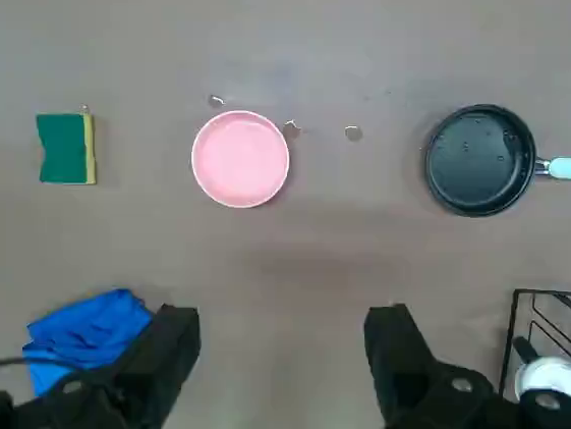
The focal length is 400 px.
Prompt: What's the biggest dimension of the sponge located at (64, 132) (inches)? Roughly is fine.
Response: 4 inches.

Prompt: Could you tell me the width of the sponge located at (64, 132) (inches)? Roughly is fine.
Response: 3 inches

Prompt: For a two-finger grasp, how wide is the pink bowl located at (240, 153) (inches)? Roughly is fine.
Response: Around 5 inches across.

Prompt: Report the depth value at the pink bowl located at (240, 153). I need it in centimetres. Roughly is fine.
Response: The camera is 57 centimetres from the pink bowl located at (240, 153).

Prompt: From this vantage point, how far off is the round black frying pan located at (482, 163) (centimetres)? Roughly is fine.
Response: The round black frying pan located at (482, 163) sits about 59 centimetres away.

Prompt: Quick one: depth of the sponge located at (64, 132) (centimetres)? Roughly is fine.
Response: I'd estimate 57 centimetres.

